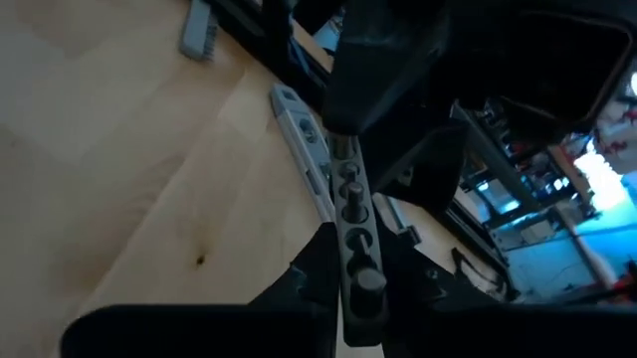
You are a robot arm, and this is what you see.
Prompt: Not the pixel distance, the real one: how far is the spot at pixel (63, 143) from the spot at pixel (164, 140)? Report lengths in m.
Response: Approximately 0.058 m

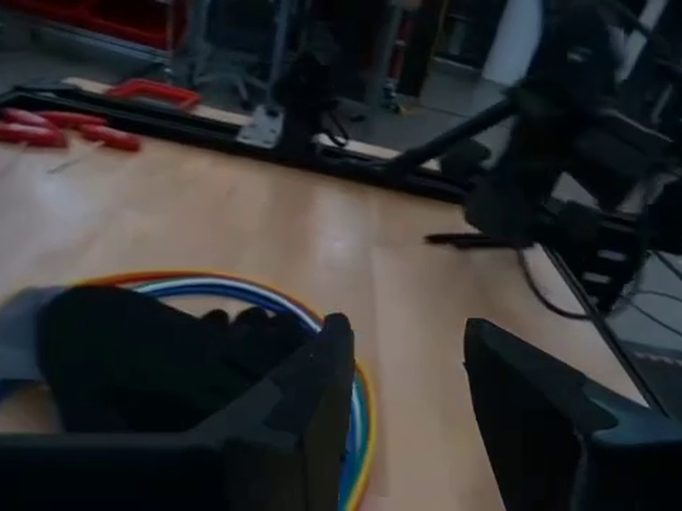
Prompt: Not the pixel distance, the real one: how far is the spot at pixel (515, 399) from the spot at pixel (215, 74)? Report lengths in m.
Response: Approximately 3.885 m

